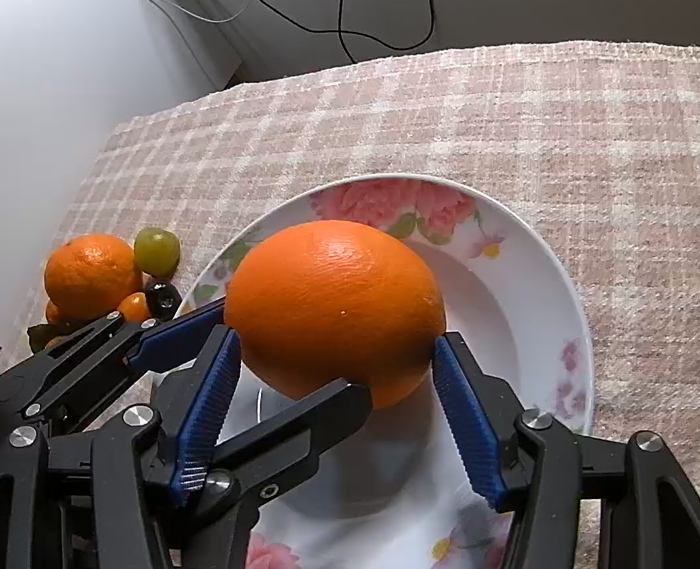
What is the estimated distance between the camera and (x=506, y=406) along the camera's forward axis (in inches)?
3.33

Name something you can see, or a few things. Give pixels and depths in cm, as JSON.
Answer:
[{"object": "white flowered plate", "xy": [563, 292], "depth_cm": 12.0}, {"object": "large orange", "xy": [330, 306], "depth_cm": 10.8}, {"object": "green grape", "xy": [156, 249], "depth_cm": 24.6}]

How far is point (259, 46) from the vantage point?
606mm

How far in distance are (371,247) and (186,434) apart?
2.80 inches

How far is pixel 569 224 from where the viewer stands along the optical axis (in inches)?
6.29

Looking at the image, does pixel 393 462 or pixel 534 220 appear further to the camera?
pixel 534 220

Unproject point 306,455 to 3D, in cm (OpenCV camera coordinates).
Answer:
(-1.0, 4.3, 9.5)

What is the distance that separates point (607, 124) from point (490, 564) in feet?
0.648

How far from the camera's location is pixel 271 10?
52.2cm

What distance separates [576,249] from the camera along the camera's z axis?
15.4 centimetres

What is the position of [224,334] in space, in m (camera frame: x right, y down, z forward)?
(-0.035, 0.015, 0.111)

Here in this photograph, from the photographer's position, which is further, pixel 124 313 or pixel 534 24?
pixel 534 24

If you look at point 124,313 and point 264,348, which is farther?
point 124,313

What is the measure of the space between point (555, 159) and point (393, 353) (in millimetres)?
133

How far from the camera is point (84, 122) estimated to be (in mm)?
437

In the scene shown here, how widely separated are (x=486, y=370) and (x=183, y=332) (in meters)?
0.115

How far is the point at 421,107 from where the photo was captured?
0.748 feet

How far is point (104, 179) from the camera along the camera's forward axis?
39.0 centimetres
